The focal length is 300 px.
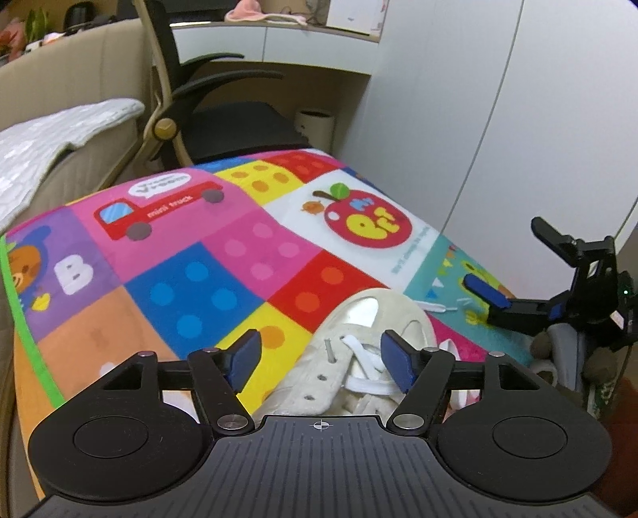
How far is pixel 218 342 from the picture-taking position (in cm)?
22.9

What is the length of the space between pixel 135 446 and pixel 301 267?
10.26 inches

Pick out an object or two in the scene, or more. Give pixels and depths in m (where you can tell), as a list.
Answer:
- white lace (365, 361)
- small cylindrical bin (315, 128): 1.507 m
- bright patchwork play mat (207, 279): 0.268 m
- white wall panel (499, 120): 0.486 m
- grey-covered sofa (52, 148)
- office chair (223, 116): 0.889 m

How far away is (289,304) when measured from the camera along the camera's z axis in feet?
0.89

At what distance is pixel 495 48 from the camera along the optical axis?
43.2 cm

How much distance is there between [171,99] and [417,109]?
2.263 feet

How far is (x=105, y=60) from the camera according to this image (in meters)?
0.70

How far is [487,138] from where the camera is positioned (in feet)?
1.75

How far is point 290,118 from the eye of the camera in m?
1.59

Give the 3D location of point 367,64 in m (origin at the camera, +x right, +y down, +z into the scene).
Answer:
(0.199, -0.832, 1.020)

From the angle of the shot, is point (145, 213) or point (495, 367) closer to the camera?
point (495, 367)

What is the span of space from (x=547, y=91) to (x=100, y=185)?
109.0 centimetres

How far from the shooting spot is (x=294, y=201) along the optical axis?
0.39 m

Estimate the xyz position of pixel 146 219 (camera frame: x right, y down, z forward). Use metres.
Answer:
(-0.189, -0.050, 0.285)

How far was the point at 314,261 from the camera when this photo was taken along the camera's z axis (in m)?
0.32

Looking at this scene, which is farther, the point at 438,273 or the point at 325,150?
the point at 325,150

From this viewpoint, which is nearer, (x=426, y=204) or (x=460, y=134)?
(x=460, y=134)

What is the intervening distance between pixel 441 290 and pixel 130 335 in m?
0.31
